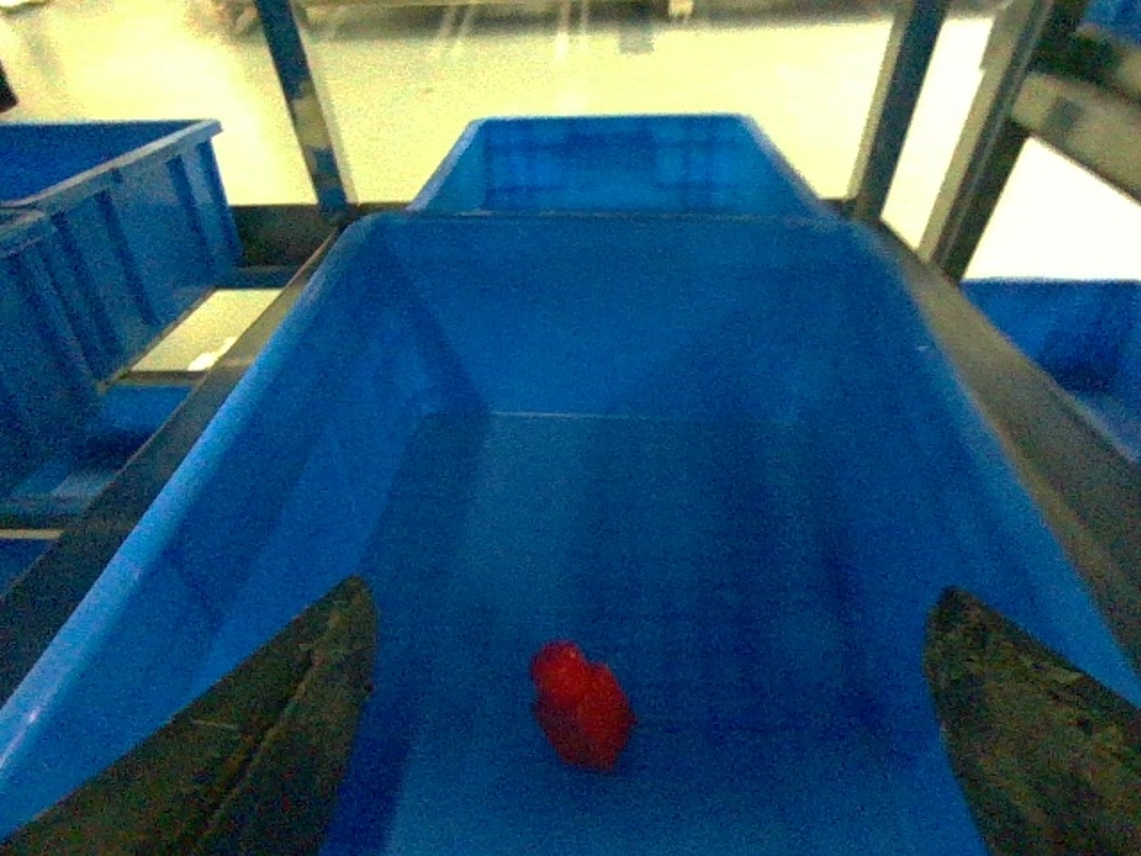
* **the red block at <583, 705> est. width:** 4.0 centimetres
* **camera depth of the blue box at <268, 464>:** 31.9 centimetres
